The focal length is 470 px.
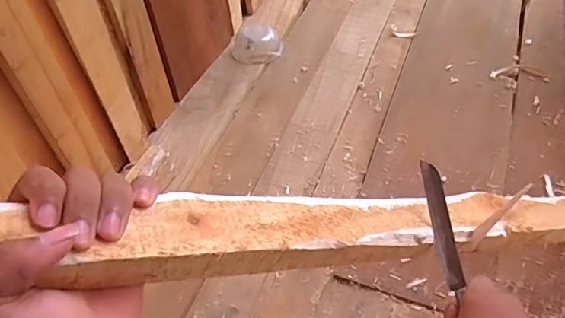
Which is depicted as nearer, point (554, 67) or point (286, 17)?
point (554, 67)

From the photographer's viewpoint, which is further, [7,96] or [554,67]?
[554,67]

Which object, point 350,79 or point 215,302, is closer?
point 215,302

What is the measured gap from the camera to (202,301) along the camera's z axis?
59.8 cm

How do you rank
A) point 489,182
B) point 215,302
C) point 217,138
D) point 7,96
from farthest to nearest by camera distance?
point 217,138, point 489,182, point 215,302, point 7,96

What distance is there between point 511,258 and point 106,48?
0.600 metres

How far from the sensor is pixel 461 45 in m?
0.906

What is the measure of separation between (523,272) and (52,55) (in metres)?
0.633

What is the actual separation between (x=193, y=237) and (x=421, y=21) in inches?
32.67

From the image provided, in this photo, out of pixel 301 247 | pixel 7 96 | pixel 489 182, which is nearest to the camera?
pixel 301 247

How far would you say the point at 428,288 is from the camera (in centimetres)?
58.9

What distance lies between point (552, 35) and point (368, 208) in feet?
2.453

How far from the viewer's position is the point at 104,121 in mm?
655

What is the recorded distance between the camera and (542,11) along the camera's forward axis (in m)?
0.959

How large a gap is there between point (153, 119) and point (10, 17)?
0.323 m

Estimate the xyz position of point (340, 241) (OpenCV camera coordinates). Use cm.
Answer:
(4.3, 6.0, 34.2)

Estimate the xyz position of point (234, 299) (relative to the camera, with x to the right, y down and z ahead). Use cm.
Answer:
(-6.0, 17.8, 59.2)

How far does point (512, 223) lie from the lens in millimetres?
453

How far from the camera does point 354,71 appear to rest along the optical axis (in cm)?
87.0

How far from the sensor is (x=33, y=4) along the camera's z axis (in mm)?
505

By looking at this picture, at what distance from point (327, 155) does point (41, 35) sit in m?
0.429

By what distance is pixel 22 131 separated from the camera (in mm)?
527

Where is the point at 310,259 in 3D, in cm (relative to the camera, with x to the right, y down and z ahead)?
(2.0, 7.2, 33.8)
